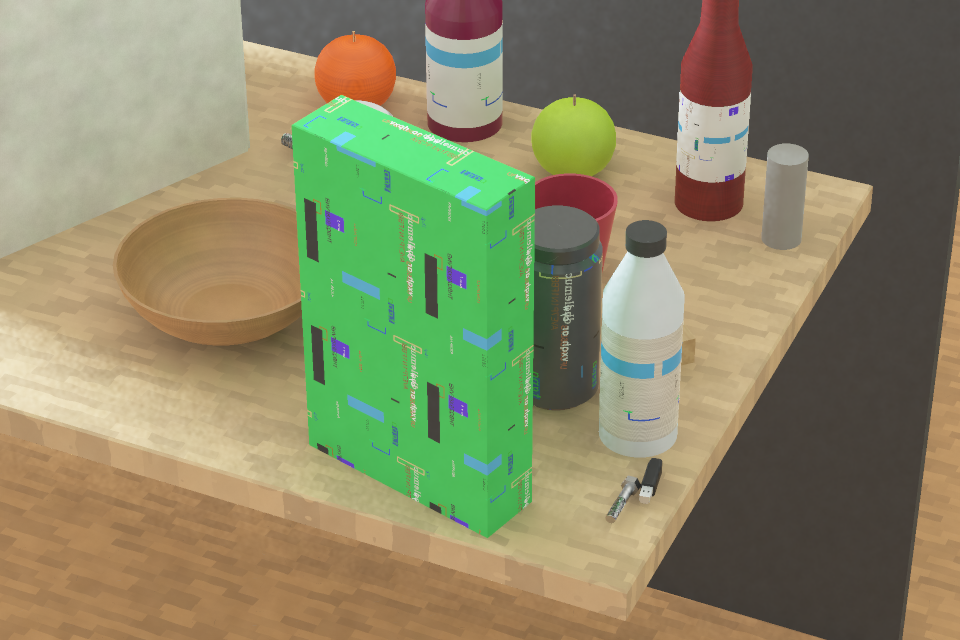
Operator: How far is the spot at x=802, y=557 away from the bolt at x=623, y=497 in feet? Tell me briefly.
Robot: roughly 3.5ft
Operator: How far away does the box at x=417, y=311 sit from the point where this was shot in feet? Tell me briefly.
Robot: 5.8ft from the camera.
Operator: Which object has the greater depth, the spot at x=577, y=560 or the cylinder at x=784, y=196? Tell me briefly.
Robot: Probably the cylinder at x=784, y=196.
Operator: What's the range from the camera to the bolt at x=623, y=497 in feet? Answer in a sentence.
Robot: Its depth is about 6.1ft.
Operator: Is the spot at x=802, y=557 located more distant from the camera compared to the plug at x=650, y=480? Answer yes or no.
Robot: Yes
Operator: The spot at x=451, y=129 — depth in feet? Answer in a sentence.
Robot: The spot at x=451, y=129 sits about 7.5ft away.
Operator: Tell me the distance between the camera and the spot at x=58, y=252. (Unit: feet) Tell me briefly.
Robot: Looks like 7.1ft.
